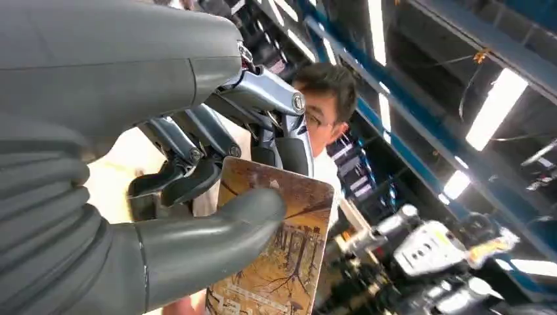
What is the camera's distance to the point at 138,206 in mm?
510

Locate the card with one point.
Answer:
(278, 256)

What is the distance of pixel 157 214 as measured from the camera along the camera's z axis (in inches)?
21.41
